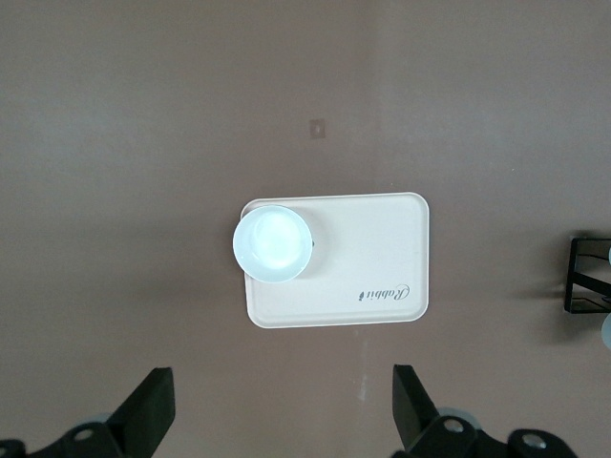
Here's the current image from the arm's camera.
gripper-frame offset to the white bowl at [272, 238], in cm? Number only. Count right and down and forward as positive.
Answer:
-4.8, -1.7, 43.2
